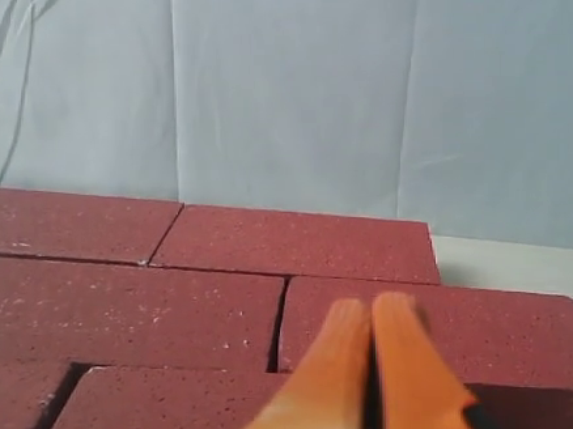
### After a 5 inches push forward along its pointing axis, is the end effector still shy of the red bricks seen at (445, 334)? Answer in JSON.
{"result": true}

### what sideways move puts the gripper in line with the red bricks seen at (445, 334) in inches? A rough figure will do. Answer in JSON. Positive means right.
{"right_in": 2}

